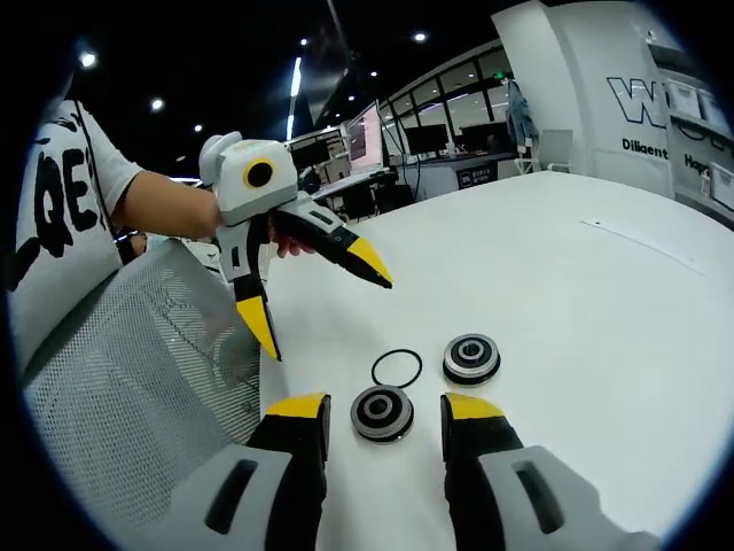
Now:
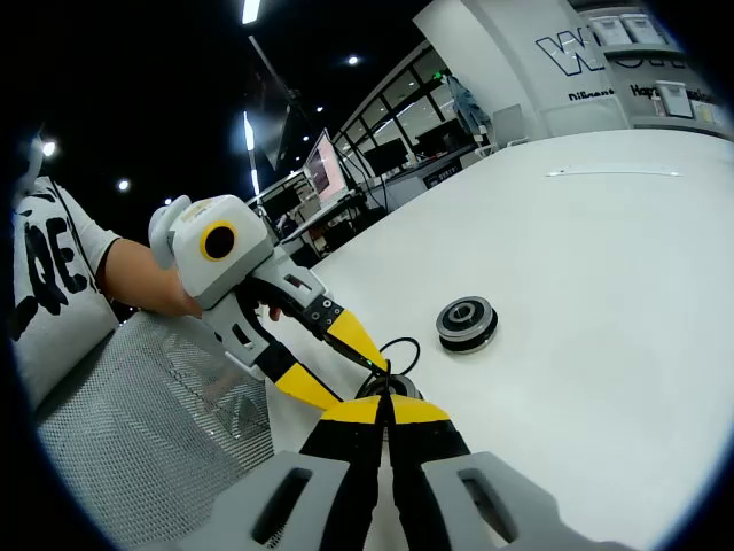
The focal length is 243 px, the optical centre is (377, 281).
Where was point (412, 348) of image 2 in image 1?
[414, 364]
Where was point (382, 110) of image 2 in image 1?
[434, 92]
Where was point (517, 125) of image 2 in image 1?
[564, 150]
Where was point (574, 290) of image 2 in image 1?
[572, 359]
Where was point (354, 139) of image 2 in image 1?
[399, 111]
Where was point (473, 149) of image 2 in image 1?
[513, 158]
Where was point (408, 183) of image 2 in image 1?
[441, 171]
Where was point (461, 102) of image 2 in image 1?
[515, 110]
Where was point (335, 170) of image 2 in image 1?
[375, 143]
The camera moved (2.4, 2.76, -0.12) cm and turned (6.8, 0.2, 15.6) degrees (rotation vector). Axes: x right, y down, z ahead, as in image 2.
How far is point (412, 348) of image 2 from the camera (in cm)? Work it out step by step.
Same point in image 1: (414, 364)
Lens distortion: small
With the camera's turn undone = (414, 364) rotated by (-6.8, -0.2, -15.6) degrees = (441, 383)
Parallax in y = 383 − 348 = 35 px
Pixels from centre = 383 − 281 = 102 px
Depth = (focal length × move down − pixels from centre × move ahead) / parallax = (243 × 2.76 − 102 × (-0.12)) / 35 = (670.68 − (-12.24)) / 35 = 682.92 / 35 = 19.5 cm
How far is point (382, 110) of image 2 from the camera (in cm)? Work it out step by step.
Same point in image 1: (434, 92)
Lens distortion: too large to triangulate
Depth by eye ≈ 335.2 cm
